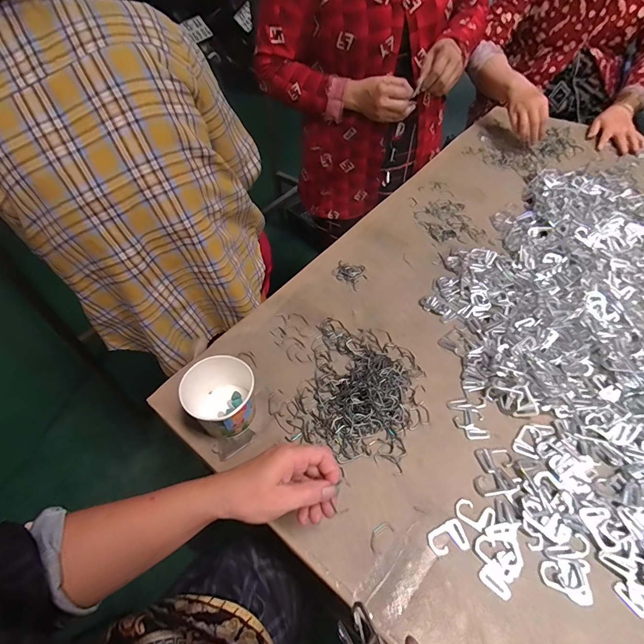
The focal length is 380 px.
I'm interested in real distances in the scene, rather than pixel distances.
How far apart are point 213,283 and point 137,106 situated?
289 millimetres

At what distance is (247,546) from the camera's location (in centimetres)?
52.9

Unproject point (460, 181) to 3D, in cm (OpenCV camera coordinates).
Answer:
(31.7, -32.4, 90.3)

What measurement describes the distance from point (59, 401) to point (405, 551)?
1.892 metres

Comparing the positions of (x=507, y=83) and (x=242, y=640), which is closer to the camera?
(x=242, y=640)

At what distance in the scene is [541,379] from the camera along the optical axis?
535mm

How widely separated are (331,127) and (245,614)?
0.939 meters

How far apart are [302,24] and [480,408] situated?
0.775 m

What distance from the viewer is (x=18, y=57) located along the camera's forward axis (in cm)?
44.6

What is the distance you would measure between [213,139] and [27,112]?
0.260 metres

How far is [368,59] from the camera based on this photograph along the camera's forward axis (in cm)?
78.2

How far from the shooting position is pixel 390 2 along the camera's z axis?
73.6 cm

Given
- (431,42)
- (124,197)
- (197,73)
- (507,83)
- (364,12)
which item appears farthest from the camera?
(507,83)

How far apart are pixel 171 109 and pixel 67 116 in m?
0.131

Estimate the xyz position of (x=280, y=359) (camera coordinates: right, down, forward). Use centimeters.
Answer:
(-6.6, 5.9, 58.7)

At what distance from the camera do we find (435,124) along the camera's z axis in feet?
3.234

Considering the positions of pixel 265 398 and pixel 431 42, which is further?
pixel 431 42

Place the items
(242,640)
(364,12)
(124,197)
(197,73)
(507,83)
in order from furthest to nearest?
1. (507,83)
2. (364,12)
3. (197,73)
4. (124,197)
5. (242,640)

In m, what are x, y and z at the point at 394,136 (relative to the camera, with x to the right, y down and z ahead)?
(0.157, -0.409, 0.854)

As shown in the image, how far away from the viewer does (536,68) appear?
3.852 feet

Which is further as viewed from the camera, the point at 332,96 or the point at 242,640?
the point at 332,96

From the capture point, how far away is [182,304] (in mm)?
684

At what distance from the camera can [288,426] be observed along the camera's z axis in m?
0.514
